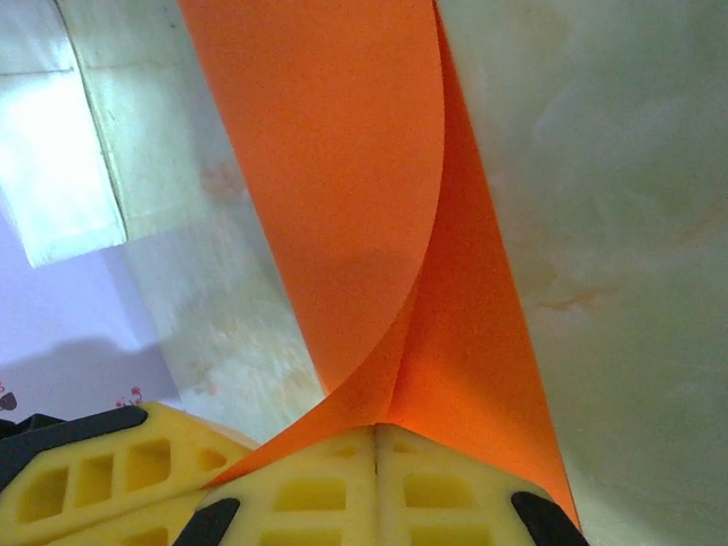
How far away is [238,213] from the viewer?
182 mm

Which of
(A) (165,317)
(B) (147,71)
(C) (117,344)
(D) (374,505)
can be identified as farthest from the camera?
(C) (117,344)

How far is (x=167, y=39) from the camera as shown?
0.179 m

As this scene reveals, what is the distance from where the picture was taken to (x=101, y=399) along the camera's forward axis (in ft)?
2.142

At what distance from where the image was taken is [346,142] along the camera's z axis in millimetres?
106

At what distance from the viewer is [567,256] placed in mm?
70

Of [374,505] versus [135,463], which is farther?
[135,463]

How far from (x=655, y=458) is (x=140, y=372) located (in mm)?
738

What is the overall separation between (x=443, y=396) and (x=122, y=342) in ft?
2.244

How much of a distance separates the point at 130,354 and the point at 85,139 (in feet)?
1.262

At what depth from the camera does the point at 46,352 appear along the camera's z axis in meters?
0.616

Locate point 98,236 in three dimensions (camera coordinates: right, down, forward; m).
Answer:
(-0.281, -0.039, 0.459)

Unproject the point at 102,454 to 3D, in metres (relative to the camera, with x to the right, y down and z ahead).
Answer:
(-0.061, 0.042, 0.102)

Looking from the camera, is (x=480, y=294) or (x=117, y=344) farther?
(x=117, y=344)

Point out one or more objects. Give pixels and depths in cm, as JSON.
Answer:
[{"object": "paper", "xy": [341, 148], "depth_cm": 10.8}]

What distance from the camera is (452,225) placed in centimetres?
8.8

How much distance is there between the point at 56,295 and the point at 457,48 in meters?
0.717

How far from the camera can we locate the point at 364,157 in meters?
0.102
